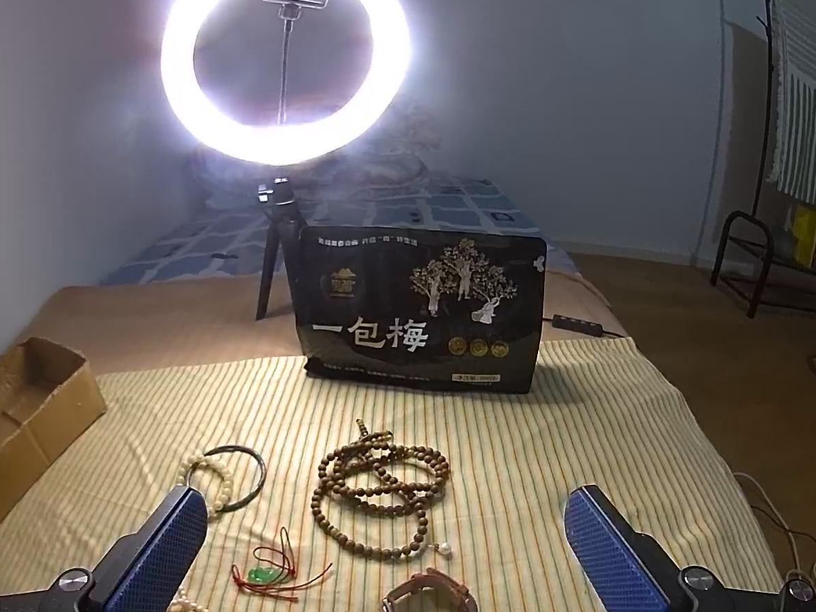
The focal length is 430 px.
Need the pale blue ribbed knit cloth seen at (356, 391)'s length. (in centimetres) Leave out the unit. Not in view
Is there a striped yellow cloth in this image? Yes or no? Yes
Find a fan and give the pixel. Fan not visible
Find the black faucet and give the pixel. Not in the image
